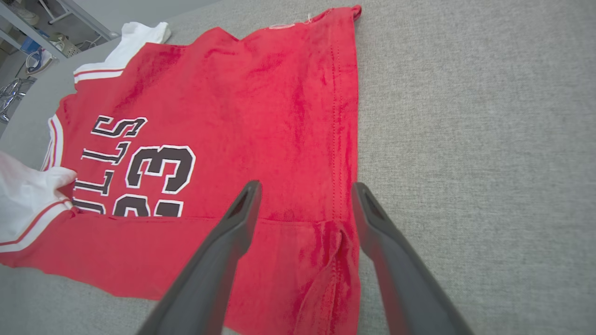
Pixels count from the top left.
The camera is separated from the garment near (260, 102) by 19.1 cm.
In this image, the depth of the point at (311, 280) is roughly 13.5 cm.
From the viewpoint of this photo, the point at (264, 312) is 13.5 cm away.
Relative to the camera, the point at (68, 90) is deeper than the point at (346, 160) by 19.5 cm.
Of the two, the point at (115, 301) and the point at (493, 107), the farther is the point at (115, 301).
